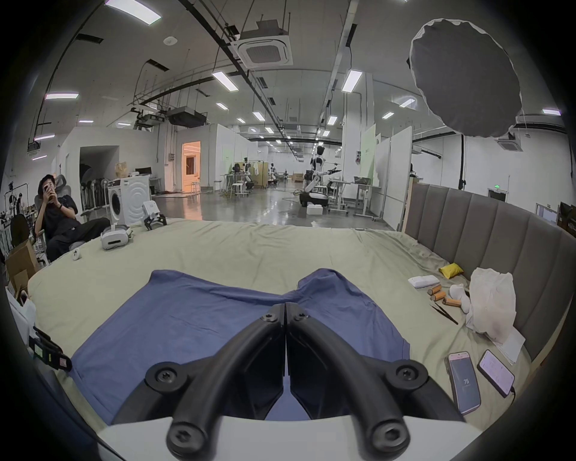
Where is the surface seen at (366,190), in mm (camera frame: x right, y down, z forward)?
(1816, -935, 3606)

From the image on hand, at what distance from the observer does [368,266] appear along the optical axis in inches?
23.51

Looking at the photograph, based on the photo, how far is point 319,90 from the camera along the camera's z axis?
506.3 centimetres

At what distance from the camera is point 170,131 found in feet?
17.713

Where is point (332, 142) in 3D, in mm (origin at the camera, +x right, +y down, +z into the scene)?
(1817, -3641, 6276)

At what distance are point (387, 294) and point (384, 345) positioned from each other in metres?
0.196

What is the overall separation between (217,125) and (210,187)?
2.636m

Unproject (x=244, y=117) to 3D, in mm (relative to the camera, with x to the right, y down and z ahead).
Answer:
(-1895, -4982, 6285)

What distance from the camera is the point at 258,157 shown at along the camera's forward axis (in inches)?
267.00

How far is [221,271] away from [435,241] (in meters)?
1.000

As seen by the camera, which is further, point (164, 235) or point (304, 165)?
point (304, 165)

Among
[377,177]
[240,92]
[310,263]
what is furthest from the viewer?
[240,92]

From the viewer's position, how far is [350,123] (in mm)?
4886

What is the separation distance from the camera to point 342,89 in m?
3.471

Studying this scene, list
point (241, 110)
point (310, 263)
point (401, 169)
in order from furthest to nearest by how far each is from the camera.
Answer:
point (241, 110)
point (401, 169)
point (310, 263)

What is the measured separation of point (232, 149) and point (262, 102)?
242.1 centimetres

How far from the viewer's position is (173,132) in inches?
220.30

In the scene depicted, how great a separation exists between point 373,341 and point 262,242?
599 millimetres

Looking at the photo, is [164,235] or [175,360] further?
[164,235]

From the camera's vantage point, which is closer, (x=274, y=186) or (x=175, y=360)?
(x=175, y=360)

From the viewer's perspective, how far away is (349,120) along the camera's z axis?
15.916 feet

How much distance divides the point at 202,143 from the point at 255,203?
4251 mm

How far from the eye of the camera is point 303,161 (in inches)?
260.23
